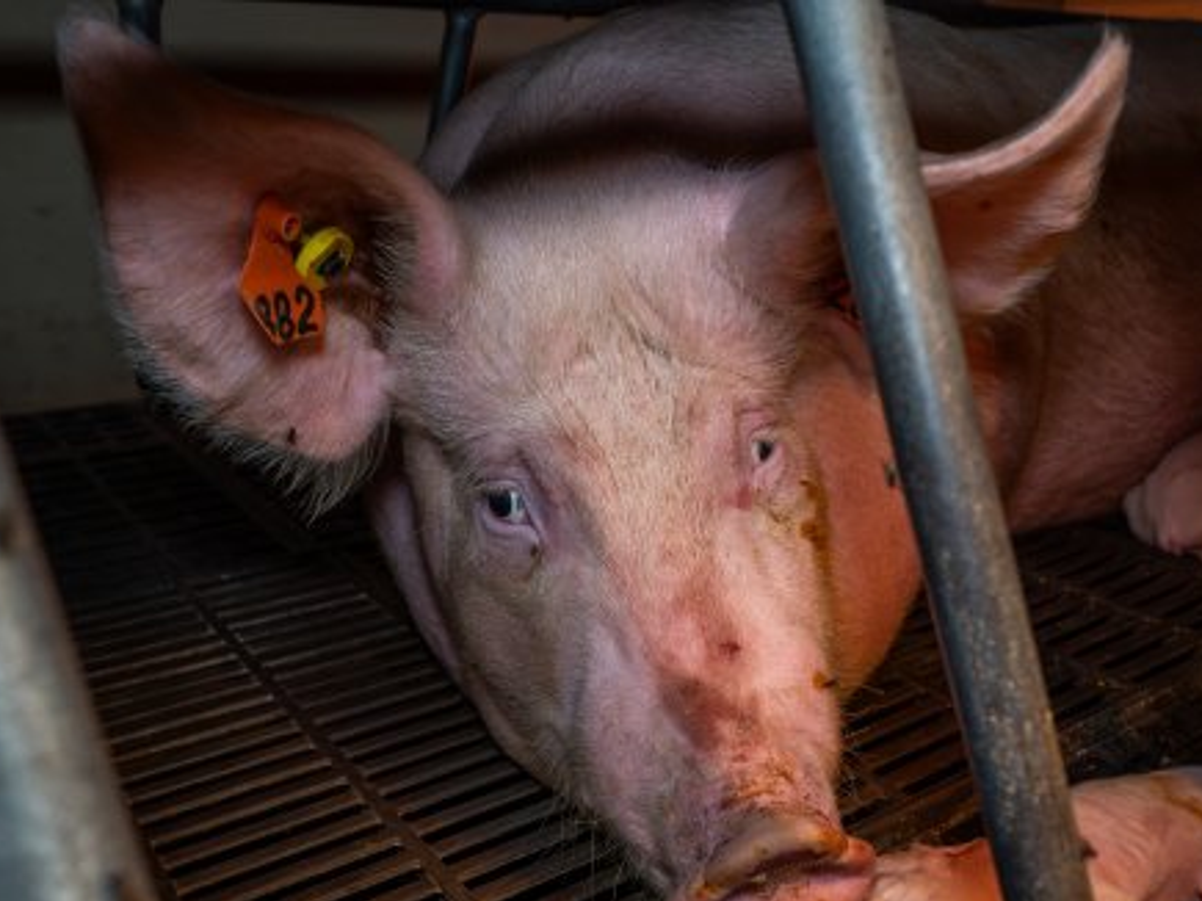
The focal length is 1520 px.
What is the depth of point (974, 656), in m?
0.375
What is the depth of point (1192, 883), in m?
0.600
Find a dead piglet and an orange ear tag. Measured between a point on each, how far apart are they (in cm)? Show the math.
Dead piglet: at (1134, 891), depth ≈ 57.2 cm
Orange ear tag: at (280, 277), depth ≈ 57.7 cm
Difference across the image ≈ 39.8 cm
Depth difference = 57.7 - 57.2 = 0.5 cm
Total distance = sqrt(difference across the image^2 + depth difference^2) = sqrt(39.8^2 + 0.5^2) = 39.8 cm
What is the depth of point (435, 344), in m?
0.631
